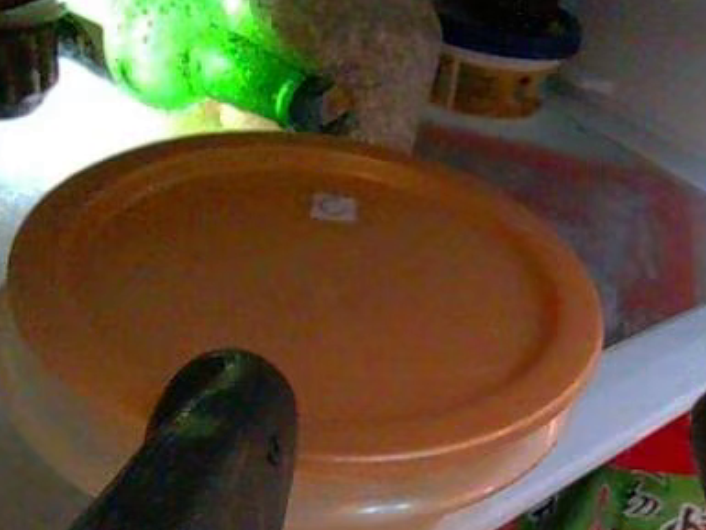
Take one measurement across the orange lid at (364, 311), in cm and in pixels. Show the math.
Physical size ≈ 14.4 cm
Endpoints: (19, 233), (594, 363)
Apparent size = sqrt((594 - 19)^2 + (363 - 233)^2) = 590 px
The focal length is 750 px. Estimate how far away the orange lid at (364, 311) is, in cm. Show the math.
Depth = focal length * physical size / apparent size = 750 * 14.4 / 590 = 18.3 cm
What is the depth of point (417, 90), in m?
0.367
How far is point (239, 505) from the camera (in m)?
0.075
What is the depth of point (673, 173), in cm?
42.7
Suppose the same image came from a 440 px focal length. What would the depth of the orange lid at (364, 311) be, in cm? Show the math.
Depth = focal length * physical size / apparent size = 440 * 14.4 / 590 = 10.7 cm
